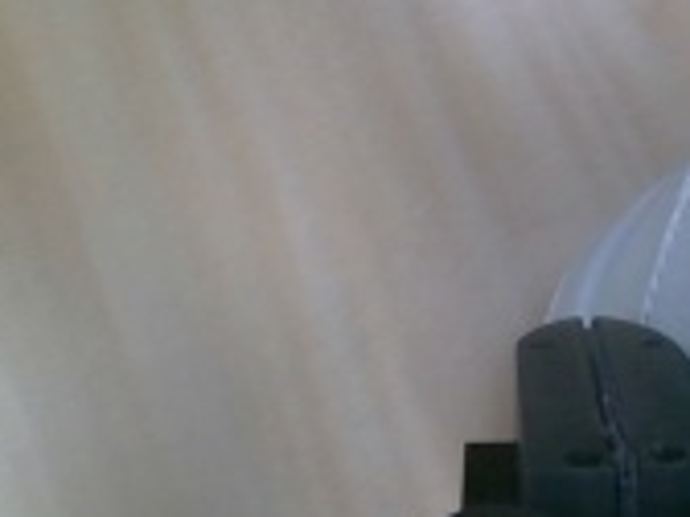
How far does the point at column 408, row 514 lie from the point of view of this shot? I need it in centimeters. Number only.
18.1
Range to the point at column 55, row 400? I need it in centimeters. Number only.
19.5
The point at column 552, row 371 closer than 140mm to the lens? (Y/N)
Y
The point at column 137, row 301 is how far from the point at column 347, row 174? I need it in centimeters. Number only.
5.1
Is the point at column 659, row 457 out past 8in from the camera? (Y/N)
N
